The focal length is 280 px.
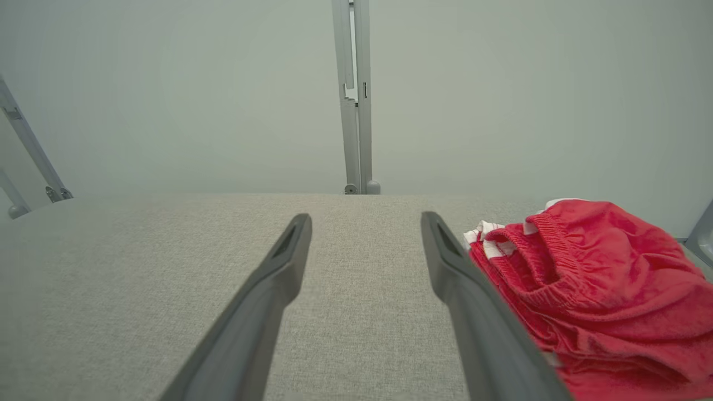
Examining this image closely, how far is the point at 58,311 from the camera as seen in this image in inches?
10.44

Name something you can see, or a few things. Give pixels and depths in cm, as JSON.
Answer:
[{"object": "garment", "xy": [590, 290], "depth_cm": 17.4}]

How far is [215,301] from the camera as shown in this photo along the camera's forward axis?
0.266m

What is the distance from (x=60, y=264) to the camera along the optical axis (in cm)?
32.9

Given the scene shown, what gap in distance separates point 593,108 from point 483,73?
280 mm

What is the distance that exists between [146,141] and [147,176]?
122 millimetres

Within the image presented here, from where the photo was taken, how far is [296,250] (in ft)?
0.295

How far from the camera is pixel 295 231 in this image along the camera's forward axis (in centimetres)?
9.8

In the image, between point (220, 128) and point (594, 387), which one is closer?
point (594, 387)

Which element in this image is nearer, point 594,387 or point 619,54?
point 594,387

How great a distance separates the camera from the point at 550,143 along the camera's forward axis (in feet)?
2.216

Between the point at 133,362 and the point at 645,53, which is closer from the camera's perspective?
the point at 133,362

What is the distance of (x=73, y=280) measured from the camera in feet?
0.994

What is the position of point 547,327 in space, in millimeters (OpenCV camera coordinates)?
(136, 90, 189)

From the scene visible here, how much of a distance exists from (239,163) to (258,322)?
2.599 feet

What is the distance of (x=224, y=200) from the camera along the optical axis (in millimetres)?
463

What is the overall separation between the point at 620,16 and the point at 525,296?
0.712 m

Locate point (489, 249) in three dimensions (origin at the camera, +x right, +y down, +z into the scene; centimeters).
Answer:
(12.5, 4.6, 25.4)
